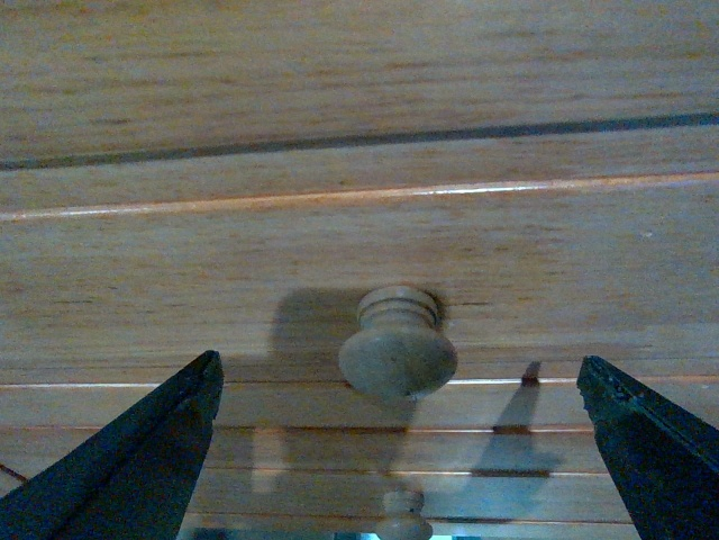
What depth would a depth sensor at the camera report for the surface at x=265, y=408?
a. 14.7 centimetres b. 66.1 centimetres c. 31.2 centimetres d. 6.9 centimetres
a. 14.7 centimetres
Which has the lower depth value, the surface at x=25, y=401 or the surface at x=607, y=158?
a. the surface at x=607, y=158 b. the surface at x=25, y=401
a. the surface at x=607, y=158
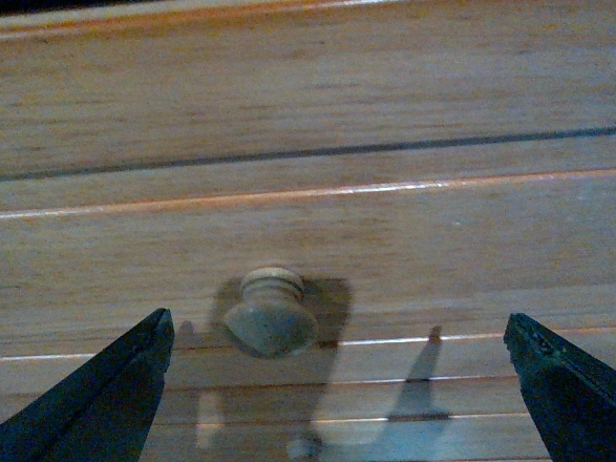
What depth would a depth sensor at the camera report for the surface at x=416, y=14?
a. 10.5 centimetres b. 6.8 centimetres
b. 6.8 centimetres
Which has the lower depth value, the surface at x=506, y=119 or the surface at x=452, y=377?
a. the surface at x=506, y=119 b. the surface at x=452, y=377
a. the surface at x=506, y=119
